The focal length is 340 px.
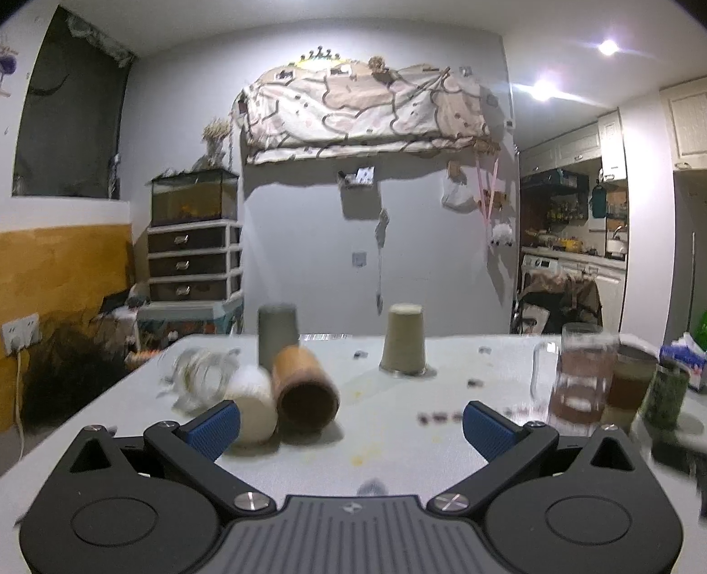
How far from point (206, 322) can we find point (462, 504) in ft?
3.620

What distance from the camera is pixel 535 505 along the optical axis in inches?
1.98

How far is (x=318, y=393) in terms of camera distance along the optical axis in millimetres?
401

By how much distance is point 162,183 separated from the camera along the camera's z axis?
1.083 metres

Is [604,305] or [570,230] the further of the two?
[570,230]

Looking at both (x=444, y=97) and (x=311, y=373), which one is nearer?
(x=311, y=373)

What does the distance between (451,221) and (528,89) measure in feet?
4.289

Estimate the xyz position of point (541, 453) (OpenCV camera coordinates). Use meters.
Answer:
(0.051, 0.043, 0.073)

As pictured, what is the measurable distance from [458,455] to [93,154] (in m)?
1.624

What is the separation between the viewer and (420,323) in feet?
1.782

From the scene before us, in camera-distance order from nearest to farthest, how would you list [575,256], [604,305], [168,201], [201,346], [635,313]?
[201,346] → [168,201] → [635,313] → [604,305] → [575,256]

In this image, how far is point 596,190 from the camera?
2.392m

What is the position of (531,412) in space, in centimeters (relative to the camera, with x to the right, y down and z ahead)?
(24.2, 16.3, 38.9)

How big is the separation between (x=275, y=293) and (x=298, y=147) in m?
0.579

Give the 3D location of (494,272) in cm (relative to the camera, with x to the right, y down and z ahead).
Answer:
(57.6, -6.9, 130.6)

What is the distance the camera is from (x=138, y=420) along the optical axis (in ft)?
1.181

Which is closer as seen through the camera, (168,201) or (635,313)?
(168,201)

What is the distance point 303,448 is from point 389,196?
1087 mm

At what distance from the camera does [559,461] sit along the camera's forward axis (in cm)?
7.6

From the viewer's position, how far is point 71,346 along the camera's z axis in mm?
693

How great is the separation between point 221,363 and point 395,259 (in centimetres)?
97.1

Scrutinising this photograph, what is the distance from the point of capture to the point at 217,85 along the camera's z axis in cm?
119.6

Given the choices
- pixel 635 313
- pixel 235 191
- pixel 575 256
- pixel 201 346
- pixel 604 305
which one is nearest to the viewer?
pixel 201 346
